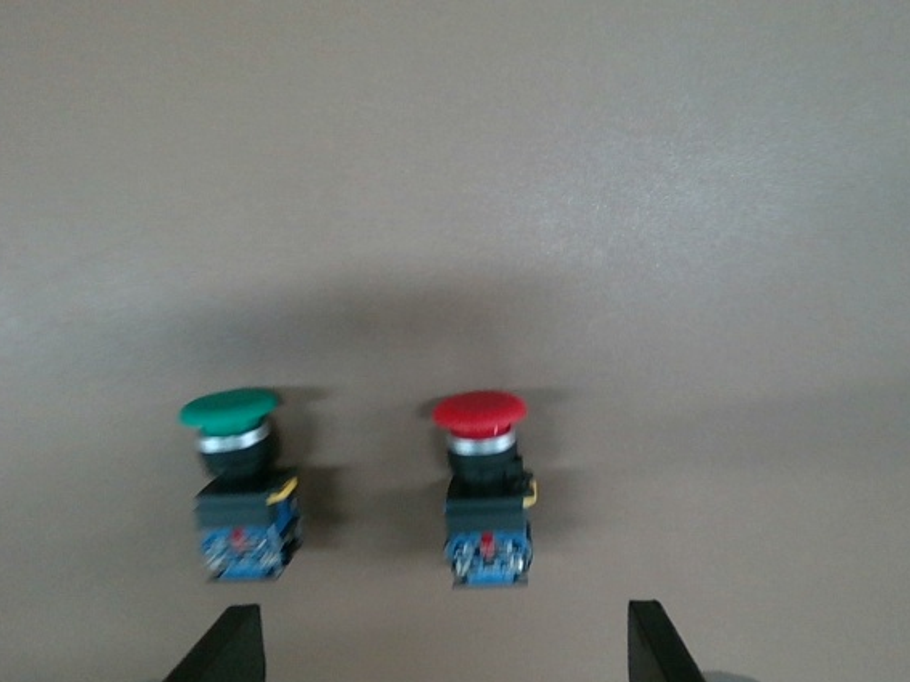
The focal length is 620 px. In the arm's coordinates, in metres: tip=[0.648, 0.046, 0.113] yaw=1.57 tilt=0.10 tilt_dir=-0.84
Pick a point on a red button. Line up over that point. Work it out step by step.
Red button: at (487, 483)
Going straight down, the gripper lands at: (475, 490)
Error right in the image ≈ 0.004 m
Error up in the image ≈ 0.002 m
Image right, in the arm's axes = (cos(yaw), sin(yaw)) = (cos(1.57), sin(1.57)) = (0.001, 1.000)
Image up, in the arm's axes = (-sin(yaw), cos(yaw)) = (-1.000, 0.001)
Move = error right × image right + error up × image up = 0.004 × (0.001, 1.000) + 0.002 × (-1.000, 0.001) = (-0.002, 0.004) m
Goal = tip + move = (0.648, 0.046) + (-0.002, 0.004) = (0.646, 0.050) m
Distance to move = √((-0.002)² + 0.004²) = 0.004 m
Lined up before the move (within 0.02 m)? 0.004 < 0.02, so yes
